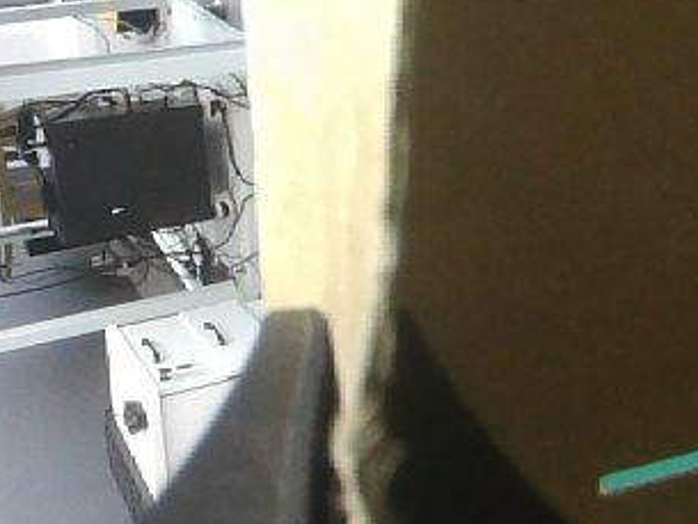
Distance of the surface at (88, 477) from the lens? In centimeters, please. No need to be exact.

270 cm

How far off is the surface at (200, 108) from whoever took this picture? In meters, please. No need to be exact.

2.85 m

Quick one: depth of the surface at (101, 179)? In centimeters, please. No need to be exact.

279 cm

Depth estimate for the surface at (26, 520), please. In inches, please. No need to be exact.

101 in

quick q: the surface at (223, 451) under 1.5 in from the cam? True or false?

false

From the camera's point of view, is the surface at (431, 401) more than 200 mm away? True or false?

false

